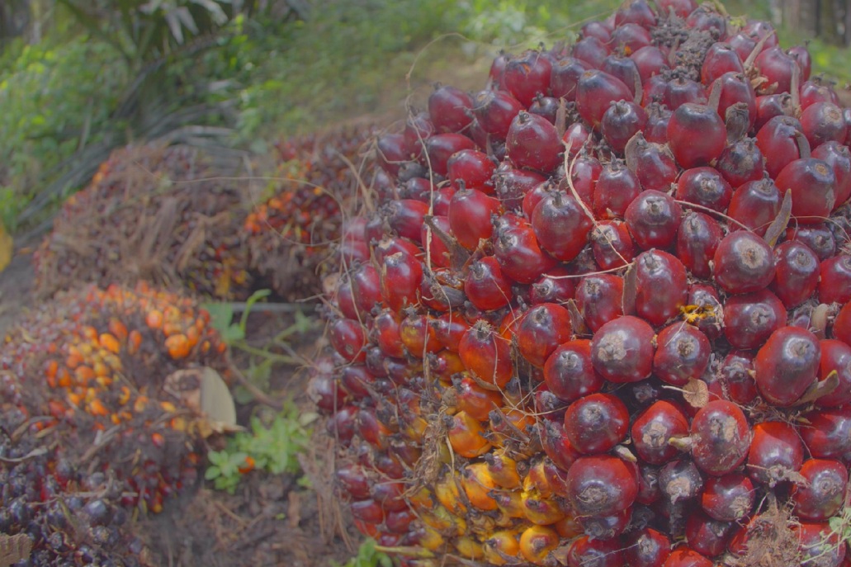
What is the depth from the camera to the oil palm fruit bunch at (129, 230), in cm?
116.2
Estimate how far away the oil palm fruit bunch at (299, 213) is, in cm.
111.2
